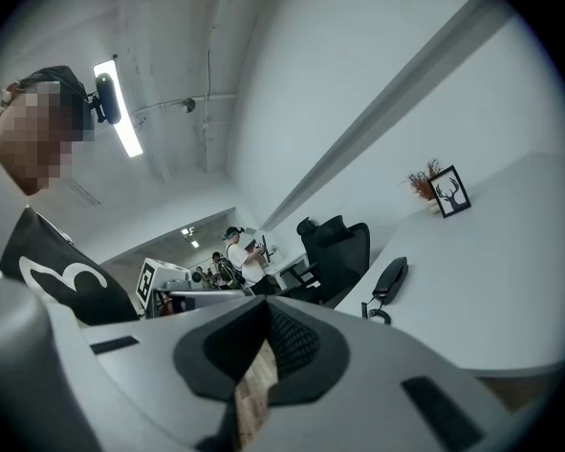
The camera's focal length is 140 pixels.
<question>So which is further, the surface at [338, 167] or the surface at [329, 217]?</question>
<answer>surface at [329, 217]</answer>
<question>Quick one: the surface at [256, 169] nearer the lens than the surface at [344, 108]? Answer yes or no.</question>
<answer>No</answer>
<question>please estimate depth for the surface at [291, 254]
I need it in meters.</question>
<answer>2.4</answer>
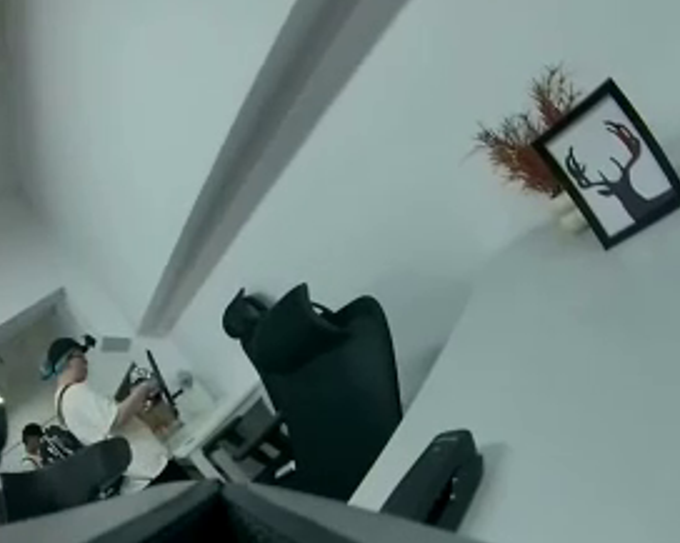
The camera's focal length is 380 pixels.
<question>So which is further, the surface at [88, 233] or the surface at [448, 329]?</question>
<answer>surface at [88, 233]</answer>
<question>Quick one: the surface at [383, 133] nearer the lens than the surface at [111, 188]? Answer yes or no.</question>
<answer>Yes</answer>
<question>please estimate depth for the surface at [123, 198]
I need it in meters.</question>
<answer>1.5</answer>
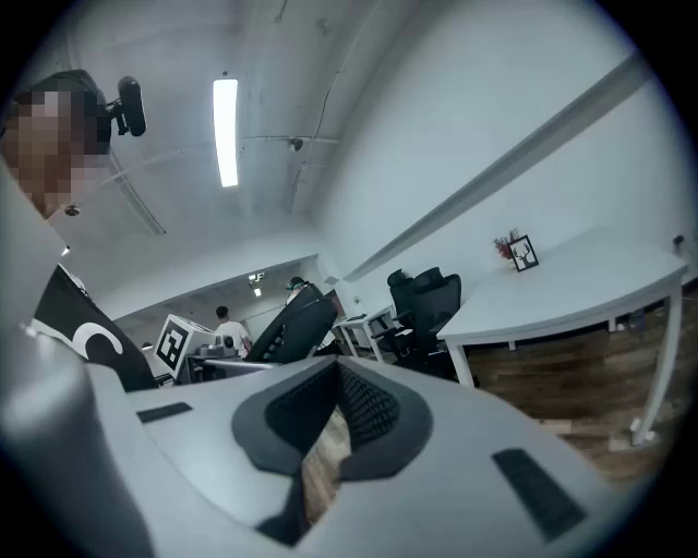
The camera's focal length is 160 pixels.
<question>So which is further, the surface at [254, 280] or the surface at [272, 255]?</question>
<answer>surface at [254, 280]</answer>
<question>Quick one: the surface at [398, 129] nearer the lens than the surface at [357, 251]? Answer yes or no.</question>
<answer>Yes</answer>
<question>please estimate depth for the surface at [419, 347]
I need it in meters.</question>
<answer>1.3</answer>
